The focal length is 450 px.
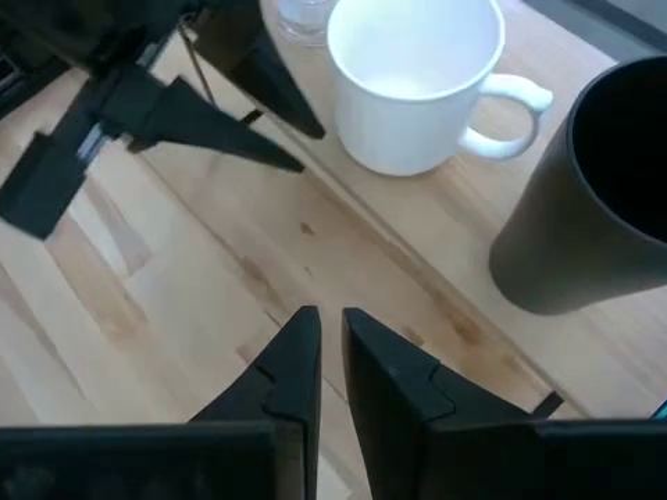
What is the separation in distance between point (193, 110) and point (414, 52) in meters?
0.155

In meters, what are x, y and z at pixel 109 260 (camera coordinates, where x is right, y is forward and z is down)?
(-0.232, 0.450, 0.011)

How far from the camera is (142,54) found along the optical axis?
16.9cm

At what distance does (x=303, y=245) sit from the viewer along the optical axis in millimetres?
447

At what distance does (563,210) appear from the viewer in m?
0.170

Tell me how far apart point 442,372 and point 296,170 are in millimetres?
157

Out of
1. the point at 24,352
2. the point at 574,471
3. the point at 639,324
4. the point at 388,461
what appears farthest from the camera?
the point at 24,352

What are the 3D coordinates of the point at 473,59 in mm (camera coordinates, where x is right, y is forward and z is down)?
(71, 237, -98)

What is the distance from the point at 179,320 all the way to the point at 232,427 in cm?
41.8

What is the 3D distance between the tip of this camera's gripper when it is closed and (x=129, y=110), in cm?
11.7

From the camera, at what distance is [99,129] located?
166mm

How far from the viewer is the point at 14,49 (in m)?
0.494

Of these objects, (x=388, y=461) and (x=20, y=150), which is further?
(x=20, y=150)

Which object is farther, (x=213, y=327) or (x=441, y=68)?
(x=213, y=327)

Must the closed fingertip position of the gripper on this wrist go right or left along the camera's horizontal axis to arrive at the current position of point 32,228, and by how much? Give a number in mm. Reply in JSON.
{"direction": "left", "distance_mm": 105}

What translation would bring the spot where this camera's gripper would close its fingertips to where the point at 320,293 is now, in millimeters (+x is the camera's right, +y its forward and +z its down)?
(-15, 320, 23)

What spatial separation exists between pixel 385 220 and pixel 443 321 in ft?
0.534

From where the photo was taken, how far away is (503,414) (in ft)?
0.210

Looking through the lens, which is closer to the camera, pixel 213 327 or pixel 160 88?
pixel 160 88

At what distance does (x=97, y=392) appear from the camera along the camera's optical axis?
406mm

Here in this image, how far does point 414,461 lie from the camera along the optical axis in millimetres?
67

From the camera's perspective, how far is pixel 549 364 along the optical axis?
0.851ft

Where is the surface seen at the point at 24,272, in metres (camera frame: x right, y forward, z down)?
(-0.325, 0.450, 0.024)

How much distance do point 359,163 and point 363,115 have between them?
6.5 cm

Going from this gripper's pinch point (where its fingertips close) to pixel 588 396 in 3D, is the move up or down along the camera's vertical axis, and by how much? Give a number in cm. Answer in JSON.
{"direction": "down", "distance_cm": 6.0}

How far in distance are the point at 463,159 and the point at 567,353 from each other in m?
0.132

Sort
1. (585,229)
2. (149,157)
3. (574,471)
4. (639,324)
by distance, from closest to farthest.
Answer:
(574,471) → (585,229) → (639,324) → (149,157)
